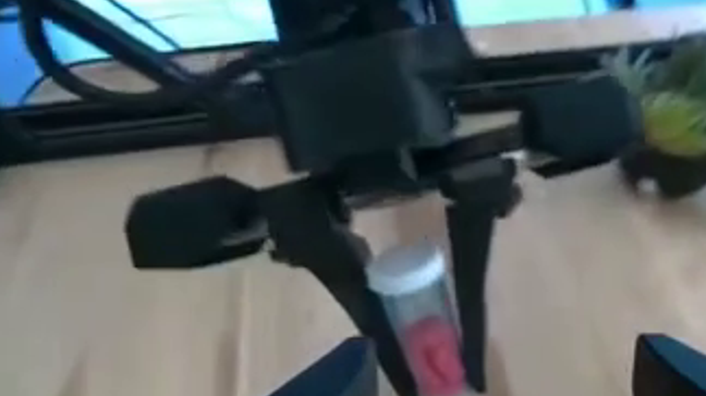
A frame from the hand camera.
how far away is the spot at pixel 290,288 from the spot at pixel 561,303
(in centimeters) 20.0 cm
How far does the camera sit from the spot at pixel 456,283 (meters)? 0.270 m
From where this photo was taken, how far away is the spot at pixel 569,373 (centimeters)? 44.6 cm
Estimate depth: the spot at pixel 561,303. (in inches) 19.4 in
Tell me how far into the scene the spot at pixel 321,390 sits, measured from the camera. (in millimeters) 85 mm
